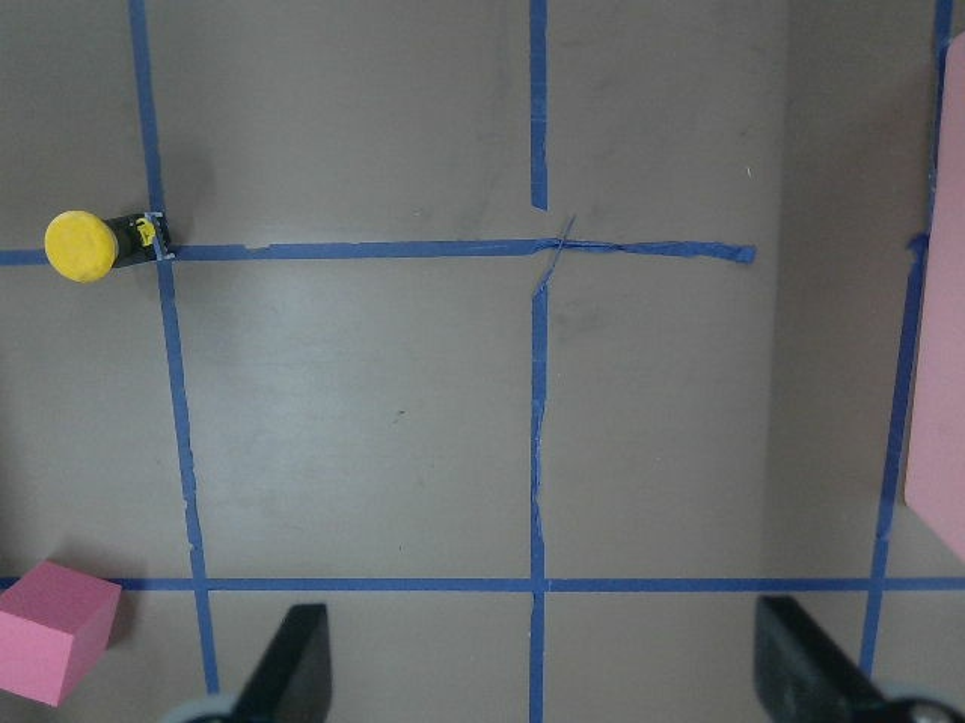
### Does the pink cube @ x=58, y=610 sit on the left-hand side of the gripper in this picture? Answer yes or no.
Yes.

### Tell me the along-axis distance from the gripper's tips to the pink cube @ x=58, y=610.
Approximately 0.286 metres.

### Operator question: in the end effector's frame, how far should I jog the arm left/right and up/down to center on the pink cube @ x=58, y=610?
Left by 0.298 metres, down by 0.137 metres.

